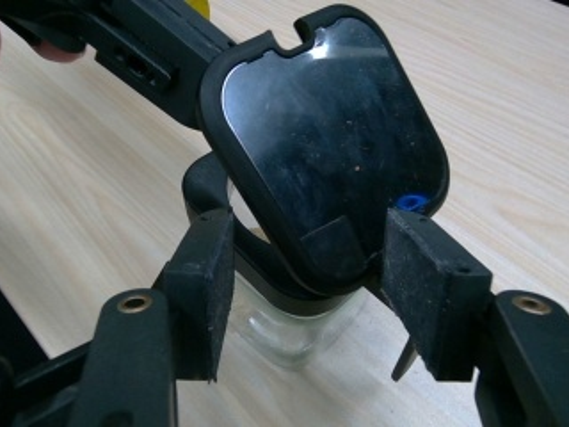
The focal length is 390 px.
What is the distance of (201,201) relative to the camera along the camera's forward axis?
130mm

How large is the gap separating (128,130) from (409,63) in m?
0.25

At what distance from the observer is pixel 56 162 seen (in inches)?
9.75

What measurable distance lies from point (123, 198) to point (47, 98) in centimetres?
12.1

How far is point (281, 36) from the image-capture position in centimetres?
36.2

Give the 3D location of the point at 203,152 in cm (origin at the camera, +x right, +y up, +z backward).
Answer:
(-5.5, 4.2, -26.4)

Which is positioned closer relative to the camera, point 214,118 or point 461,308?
point 461,308

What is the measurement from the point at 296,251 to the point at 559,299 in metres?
0.19

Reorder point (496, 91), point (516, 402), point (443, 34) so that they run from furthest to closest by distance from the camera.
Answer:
point (443, 34)
point (496, 91)
point (516, 402)

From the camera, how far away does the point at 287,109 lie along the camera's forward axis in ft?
0.35

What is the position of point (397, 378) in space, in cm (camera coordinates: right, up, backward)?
(4.7, -6.9, -16.2)

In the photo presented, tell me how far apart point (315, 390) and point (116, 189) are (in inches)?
6.49

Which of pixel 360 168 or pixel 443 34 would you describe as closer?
pixel 360 168

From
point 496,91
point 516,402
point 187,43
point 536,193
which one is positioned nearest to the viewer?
point 516,402

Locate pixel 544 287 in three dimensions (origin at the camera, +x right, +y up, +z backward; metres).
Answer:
(0.148, -0.042, -0.221)

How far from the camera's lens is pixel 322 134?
11.0cm

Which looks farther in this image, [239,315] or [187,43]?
[239,315]

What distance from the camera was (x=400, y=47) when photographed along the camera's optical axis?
0.37m

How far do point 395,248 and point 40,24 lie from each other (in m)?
0.10

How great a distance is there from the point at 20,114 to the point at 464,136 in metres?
0.33

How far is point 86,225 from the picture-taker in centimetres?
22.2

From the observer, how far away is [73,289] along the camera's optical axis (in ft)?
0.65

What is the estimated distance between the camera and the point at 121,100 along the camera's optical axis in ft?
0.95
